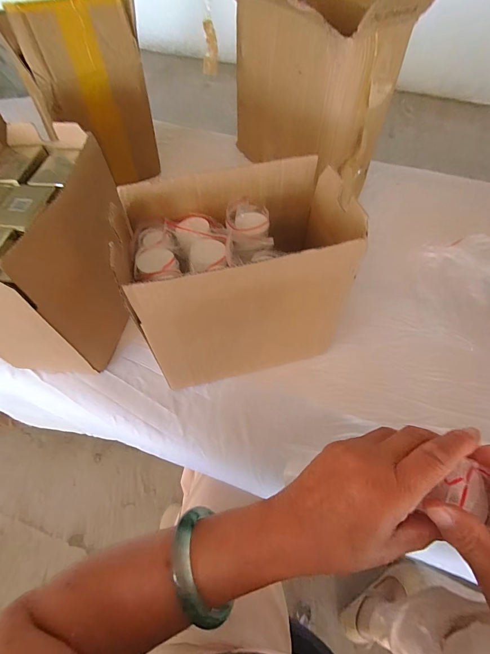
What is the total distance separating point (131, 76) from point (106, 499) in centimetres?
103.4

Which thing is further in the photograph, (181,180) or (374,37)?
(374,37)

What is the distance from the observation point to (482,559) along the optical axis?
190 mm

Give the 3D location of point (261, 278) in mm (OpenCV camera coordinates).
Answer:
(15, -44, 294)

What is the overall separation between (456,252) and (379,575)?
803mm

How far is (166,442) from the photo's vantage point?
1.395 ft

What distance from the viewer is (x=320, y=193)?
0.385 metres

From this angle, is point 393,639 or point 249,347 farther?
point 393,639

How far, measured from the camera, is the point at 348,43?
43.4 centimetres

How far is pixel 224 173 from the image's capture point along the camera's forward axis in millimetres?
359

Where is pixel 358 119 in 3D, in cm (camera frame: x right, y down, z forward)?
(18.0, -32.8, 51.4)

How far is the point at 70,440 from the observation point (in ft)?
3.304

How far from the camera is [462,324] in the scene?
0.490 m

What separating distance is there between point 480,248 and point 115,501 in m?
1.078

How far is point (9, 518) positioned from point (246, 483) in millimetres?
874

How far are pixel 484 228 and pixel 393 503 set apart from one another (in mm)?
647

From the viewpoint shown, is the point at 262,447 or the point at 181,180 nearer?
the point at 181,180

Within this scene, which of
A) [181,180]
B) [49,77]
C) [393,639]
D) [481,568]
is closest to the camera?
[481,568]

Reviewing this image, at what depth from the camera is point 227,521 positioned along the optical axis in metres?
0.232

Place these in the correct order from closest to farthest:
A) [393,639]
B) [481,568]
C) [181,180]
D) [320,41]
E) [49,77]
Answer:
[481,568] → [181,180] → [320,41] → [49,77] → [393,639]

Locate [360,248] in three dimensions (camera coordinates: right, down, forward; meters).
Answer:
(0.105, -0.071, 0.297)

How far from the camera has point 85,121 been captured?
59.8 centimetres

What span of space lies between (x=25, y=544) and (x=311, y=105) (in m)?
1.185
